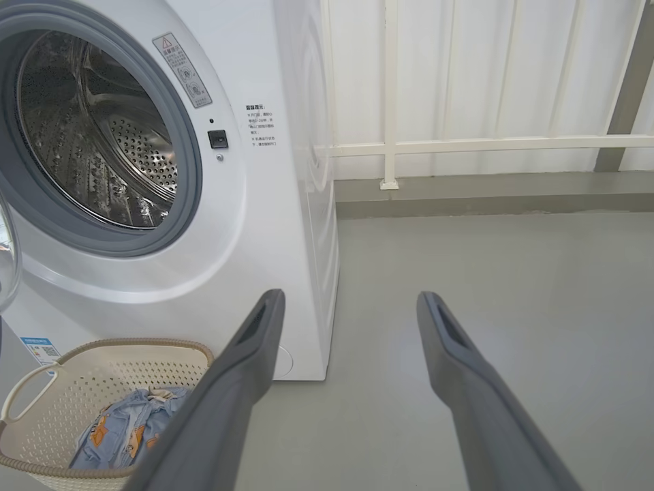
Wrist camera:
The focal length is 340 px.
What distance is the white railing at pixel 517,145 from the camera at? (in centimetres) It's 113.0cm away.
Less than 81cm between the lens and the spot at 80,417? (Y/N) Y
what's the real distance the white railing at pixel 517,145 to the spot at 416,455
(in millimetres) It's about 1058mm.
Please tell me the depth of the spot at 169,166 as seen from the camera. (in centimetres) The camera is 74.1cm from the spot at 169,166.
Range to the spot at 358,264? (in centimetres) 97.3cm or so.
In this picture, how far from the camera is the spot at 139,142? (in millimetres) About 712mm.
